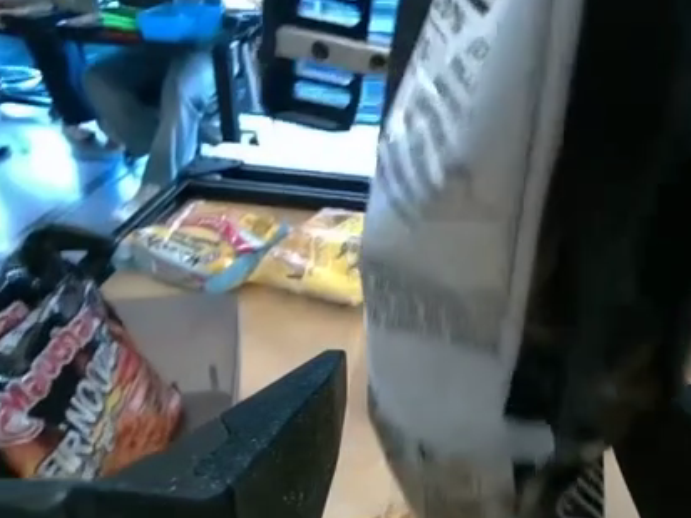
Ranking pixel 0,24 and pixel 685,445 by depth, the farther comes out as pixel 0,24.
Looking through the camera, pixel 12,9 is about 186.7 cm away.
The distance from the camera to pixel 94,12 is 184.9 cm.
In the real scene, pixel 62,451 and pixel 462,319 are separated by 27.3 cm, point to point.
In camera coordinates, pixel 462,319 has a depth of 6.8 cm.
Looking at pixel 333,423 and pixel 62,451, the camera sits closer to pixel 333,423.
